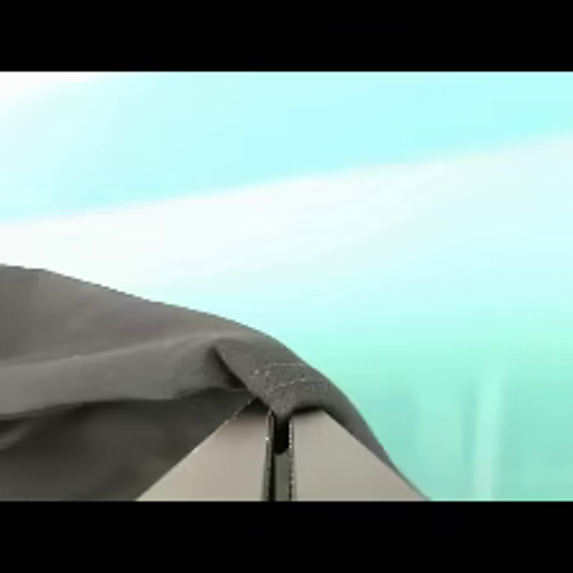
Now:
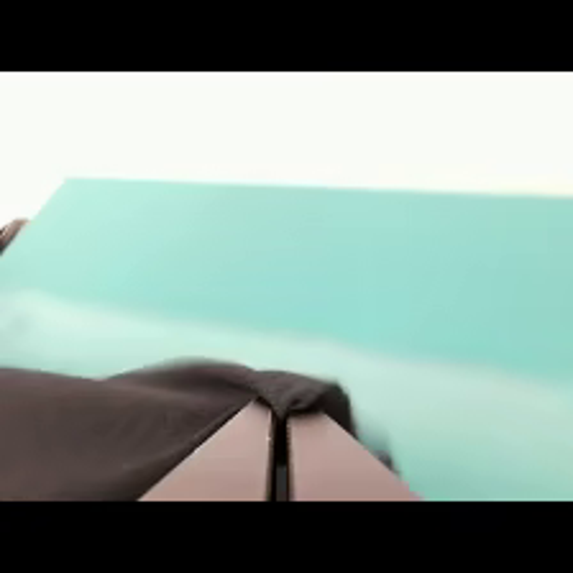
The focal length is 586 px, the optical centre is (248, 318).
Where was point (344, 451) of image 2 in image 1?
on the gripper
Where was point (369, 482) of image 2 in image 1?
on the gripper
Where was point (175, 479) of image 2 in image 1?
on the gripper
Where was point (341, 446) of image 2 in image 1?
on the gripper
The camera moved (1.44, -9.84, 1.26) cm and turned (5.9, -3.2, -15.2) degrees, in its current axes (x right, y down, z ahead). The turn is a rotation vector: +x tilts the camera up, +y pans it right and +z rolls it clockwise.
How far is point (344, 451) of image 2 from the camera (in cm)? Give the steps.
Match in image 1: it moves with the camera, so can't triangulate
Depth by eye ≈ 12.9 cm
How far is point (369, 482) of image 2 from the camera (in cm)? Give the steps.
Match in image 1: it moves with the camera, so can't triangulate
Depth by eye ≈ 11.2 cm
